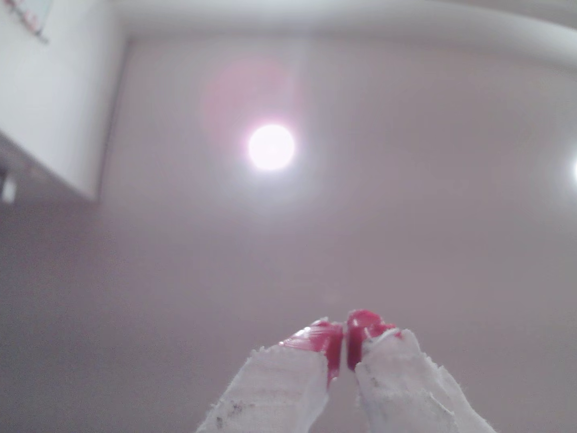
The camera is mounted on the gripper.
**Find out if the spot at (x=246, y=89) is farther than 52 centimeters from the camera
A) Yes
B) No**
A) Yes

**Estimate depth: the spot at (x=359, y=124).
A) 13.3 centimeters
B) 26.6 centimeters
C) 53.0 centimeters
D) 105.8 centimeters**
D) 105.8 centimeters

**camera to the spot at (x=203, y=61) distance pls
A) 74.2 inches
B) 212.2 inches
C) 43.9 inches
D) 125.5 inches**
C) 43.9 inches

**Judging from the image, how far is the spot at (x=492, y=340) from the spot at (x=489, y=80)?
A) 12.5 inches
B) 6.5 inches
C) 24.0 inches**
C) 24.0 inches

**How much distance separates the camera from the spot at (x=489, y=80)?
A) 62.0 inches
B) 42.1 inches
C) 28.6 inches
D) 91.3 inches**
B) 42.1 inches

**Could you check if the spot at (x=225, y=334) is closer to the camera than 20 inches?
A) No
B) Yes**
A) No

